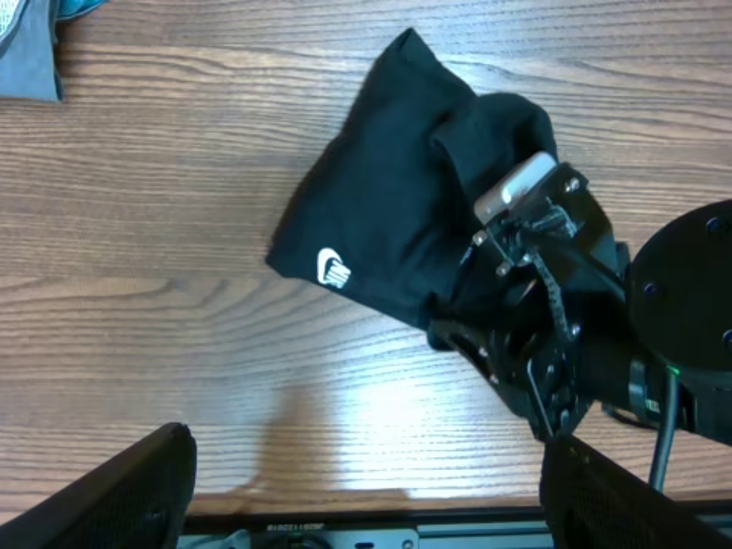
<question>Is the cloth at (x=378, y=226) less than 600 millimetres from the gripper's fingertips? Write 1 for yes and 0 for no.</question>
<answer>1</answer>
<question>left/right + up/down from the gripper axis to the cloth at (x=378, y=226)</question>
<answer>right: 4 millimetres and down: 43 millimetres</answer>
